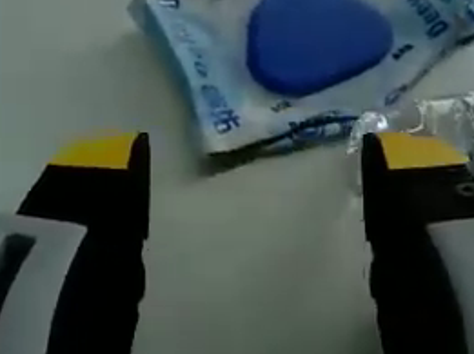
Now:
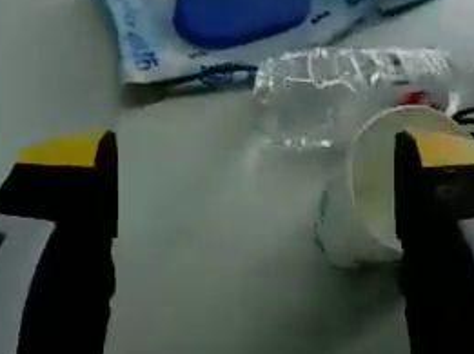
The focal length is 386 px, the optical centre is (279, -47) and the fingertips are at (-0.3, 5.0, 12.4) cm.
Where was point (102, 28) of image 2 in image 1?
[164, 75]
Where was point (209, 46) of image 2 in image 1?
[290, 92]
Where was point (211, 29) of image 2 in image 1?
[291, 72]
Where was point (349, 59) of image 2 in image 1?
[461, 110]
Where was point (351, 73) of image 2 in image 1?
[467, 128]
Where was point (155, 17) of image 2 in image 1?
[226, 59]
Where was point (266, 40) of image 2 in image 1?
[350, 82]
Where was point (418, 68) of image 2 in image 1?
out of view
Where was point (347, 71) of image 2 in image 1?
[463, 126]
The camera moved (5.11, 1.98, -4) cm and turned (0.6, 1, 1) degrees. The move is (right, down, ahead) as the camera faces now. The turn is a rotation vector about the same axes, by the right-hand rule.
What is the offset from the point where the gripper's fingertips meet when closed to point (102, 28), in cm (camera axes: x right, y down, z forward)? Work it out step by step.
Match in image 1: (164, 75)
Lens distortion: too large to triangulate
Depth by eye ≈ 25.0 cm
Right of the camera ≈ -12.5 cm
Down from the camera ≈ 5.3 cm
From the fingertips = (right, down, depth) - fingertips = (-12.5, 5.3, 25.0) - (-0.3, 5.0, 12.4) = (-12.2, 0.3, 12.6) cm
Would closing now pinch that exact spot? no
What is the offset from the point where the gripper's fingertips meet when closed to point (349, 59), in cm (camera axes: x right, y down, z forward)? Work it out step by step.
Match in image 1: (461, 110)
Lens distortion: too large to triangulate
Depth by eye ≈ 21.5 cm
Right of the camera ≈ 4.0 cm
Down from the camera ≈ 6.1 cm
From the fingertips = (right, down, depth) - fingertips = (4.0, 6.1, 21.5) - (-0.3, 5.0, 12.4) = (4.3, 1.1, 9.1) cm
Would closing now pinch that exact spot? no
